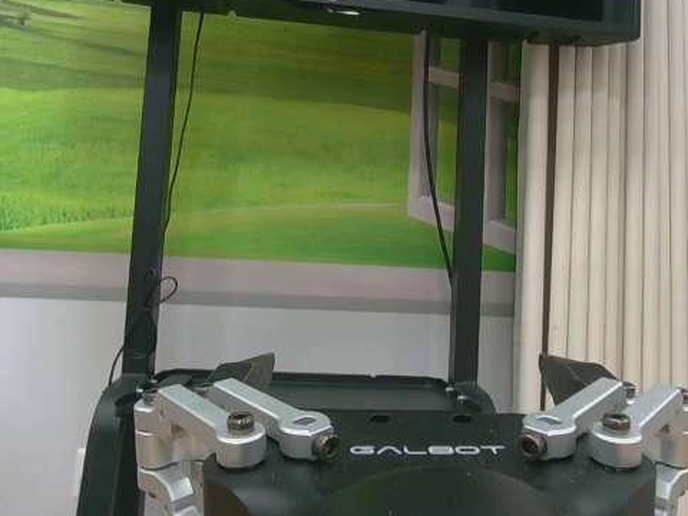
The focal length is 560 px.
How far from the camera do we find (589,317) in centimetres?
90.1

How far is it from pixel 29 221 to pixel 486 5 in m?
0.854

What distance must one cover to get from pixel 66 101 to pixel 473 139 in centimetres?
72.7

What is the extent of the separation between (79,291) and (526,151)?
32.12 inches

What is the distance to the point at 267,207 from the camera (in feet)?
3.368

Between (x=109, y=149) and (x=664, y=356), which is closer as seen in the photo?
(x=664, y=356)

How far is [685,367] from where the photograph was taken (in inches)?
35.76

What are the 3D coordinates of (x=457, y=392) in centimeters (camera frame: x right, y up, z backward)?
(17.8, -20.8, -87.0)

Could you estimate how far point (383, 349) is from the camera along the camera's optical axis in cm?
102.5

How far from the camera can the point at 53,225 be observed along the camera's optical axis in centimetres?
102.0

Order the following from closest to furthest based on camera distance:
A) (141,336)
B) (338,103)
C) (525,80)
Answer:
(141,336), (525,80), (338,103)

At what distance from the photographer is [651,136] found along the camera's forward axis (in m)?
0.920

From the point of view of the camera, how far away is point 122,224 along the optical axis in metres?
1.022

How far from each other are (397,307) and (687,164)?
56.3 centimetres

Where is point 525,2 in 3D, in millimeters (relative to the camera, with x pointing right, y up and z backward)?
(275, 389, -818)

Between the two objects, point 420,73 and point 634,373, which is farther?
point 420,73

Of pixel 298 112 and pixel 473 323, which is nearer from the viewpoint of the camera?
pixel 473 323

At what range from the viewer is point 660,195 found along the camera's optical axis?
0.916 metres

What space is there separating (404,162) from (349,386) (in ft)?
1.370

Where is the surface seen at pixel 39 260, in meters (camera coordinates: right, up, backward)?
(-0.534, -0.003, -1.018)

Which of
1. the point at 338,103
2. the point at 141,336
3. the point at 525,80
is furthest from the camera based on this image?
the point at 338,103

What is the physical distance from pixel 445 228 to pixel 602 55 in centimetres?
40.4

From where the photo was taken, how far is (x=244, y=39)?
40.67 inches
